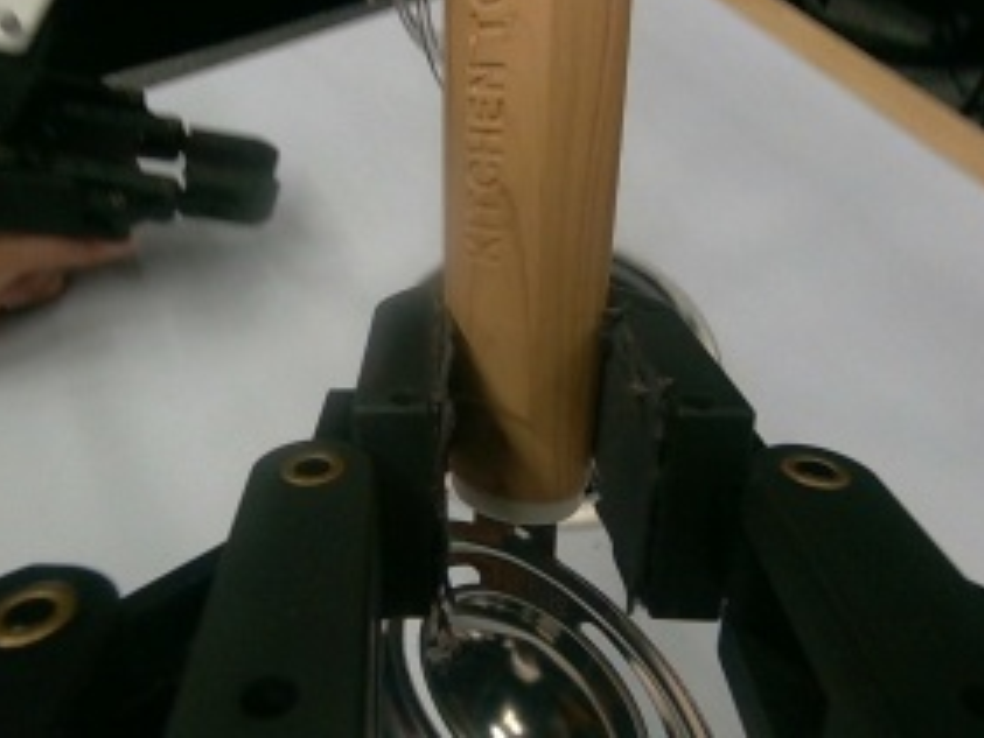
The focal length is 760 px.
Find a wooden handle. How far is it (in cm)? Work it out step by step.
Position in the image: (534, 197)
Endpoints: (447, 198), (615, 201)
Size in pixels = √((615 − 447)² + (201 − 198)²) = 168 px
Physical size ≈ 2.0 cm
Depth = focal length × physical size ÷ size in pixels = 760 × 2.0 ÷ 168 = 9.0 cm
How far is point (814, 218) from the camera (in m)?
0.377
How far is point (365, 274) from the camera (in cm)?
37.1
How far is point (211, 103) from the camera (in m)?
0.456
